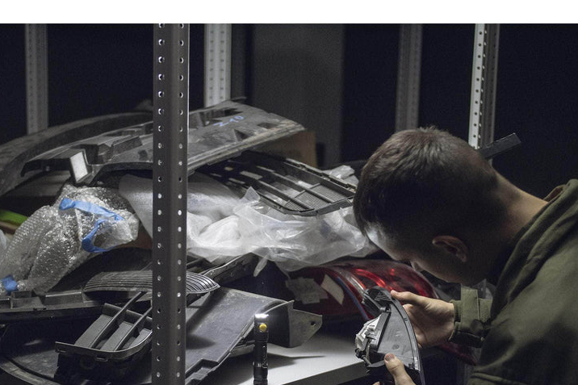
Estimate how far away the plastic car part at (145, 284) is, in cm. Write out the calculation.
Edges: (86, 283), (220, 285)
Physical size ≈ 27.9 cm
Size in pixels = √((220 - 86)² + (285 - 283)²) = 134 px
Focal length ≈ 760 px
Distance = focal length × physical size / size in pixels = 760 × 27.9 / 134 = 158.2 cm
